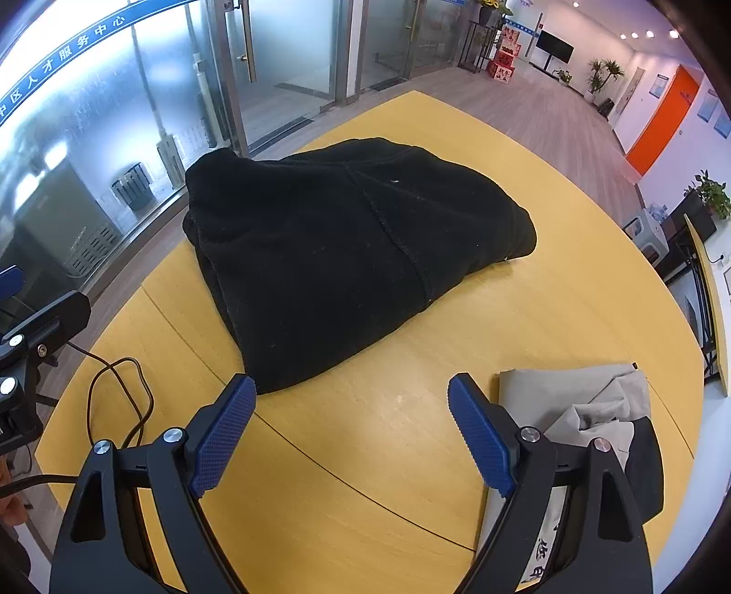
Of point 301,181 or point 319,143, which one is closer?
point 301,181

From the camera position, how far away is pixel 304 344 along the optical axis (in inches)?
10.86

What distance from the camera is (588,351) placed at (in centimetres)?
33.1

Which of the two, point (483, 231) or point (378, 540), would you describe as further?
point (483, 231)

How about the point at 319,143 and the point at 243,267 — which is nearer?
the point at 243,267

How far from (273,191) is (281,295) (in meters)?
0.142

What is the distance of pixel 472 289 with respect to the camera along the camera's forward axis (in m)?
0.354

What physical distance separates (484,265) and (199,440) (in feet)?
1.190

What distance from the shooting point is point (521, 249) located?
13.96 inches

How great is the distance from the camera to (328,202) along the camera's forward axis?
32.6cm

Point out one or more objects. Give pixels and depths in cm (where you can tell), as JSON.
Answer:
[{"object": "yellow worktop", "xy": [548, 311]}, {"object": "black fleece", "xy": [347, 256], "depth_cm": 30.3}, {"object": "beige garment", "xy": [590, 402]}]

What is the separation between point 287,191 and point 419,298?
0.207 metres

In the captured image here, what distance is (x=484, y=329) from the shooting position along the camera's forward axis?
0.334 meters

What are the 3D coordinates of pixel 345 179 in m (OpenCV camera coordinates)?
(-0.017, -0.157, 0.330)

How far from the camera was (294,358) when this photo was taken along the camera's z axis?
27.2cm

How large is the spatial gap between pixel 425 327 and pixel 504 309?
0.123 meters

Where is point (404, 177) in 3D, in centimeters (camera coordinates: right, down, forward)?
(6.1, -17.1, 35.1)

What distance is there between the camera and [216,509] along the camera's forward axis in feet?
0.725
